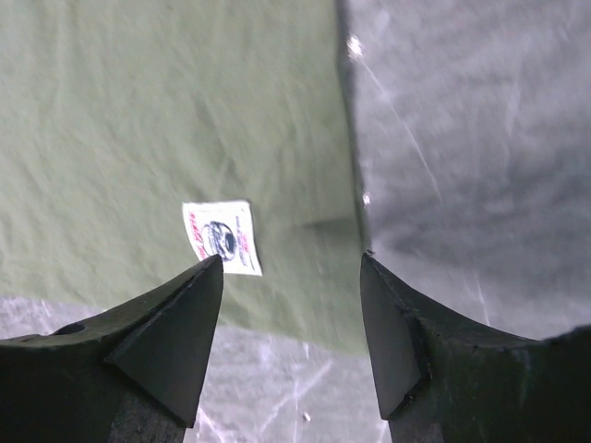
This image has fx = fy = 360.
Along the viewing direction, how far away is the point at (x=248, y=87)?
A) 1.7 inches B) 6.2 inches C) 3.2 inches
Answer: B) 6.2 inches
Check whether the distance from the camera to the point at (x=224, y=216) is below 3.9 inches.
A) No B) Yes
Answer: A) No
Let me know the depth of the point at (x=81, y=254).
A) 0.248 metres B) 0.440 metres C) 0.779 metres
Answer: A) 0.248 metres
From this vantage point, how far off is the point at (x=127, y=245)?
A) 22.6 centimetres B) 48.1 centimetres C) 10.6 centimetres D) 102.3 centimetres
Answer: A) 22.6 centimetres
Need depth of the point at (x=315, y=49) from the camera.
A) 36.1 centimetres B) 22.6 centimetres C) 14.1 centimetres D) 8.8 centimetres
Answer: C) 14.1 centimetres
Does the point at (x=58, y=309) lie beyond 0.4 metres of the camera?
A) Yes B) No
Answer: B) No
